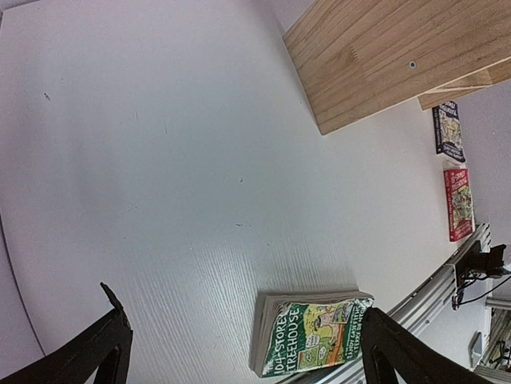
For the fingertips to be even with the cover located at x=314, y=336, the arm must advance 17.4 centimetres.
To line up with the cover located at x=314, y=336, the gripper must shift right.
